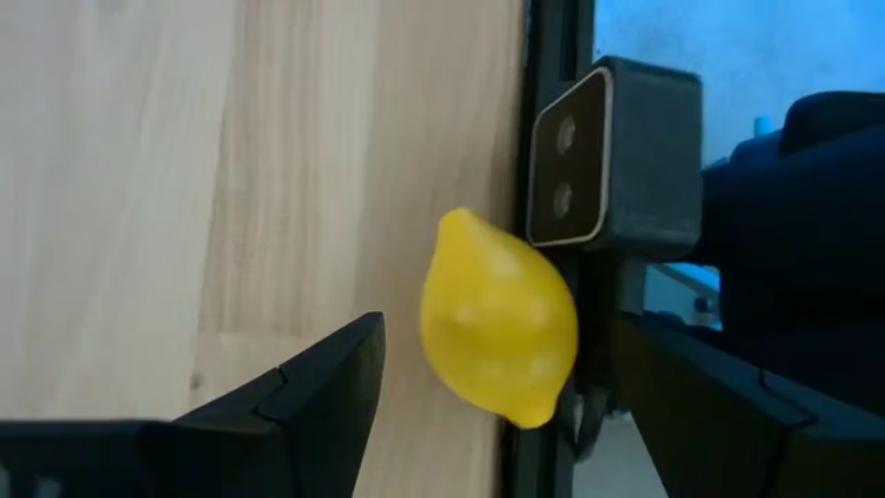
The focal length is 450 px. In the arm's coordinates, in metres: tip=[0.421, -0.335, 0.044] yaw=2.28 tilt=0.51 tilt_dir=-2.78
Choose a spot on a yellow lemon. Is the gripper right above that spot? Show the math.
Yellow lemon: at (498, 334)
Spot straight below the gripper: (483, 330)
Error right in the picture ~ 0.004 m
Error up in the picture ~ -0.002 m
Picture right, in the arm's axes = (cos(yaw), sin(yaw)) = (cos(2.28), sin(2.28)) = (-0.651, 0.759)
Picture up, in the arm's axes = (-sin(yaw), cos(yaw)) = (-0.759, -0.651)
Move = error right * picture right + error up * picture up = 0.004 * (-0.651, 0.759) + (-0.002) * (-0.759, -0.651) = (-0.001, 0.004) m
Target = tip + move = (0.421, -0.335) + (-0.001, 0.004) = (0.420, -0.331) m
Length of the move = sqrt((-0.001)**2 + 0.004**2) = 0.004 m
Lined up (within 0.02 m)? 0.004 < 0.02, so yes
